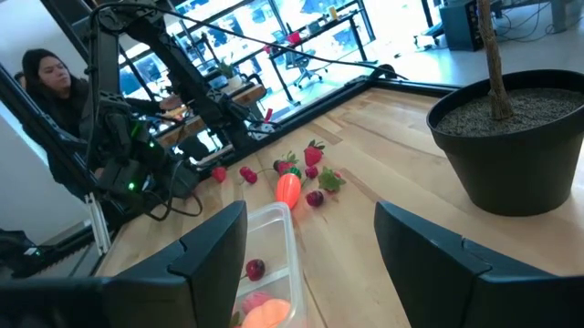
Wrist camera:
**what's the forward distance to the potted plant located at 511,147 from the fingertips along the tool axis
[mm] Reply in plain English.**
The approach-axis offset between the TCP and the potted plant located at 511,147 is 115 mm.

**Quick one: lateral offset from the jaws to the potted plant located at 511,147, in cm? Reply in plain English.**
Lining my fingers up with the potted plant located at 511,147 takes a sideways move of 15.4 cm right.

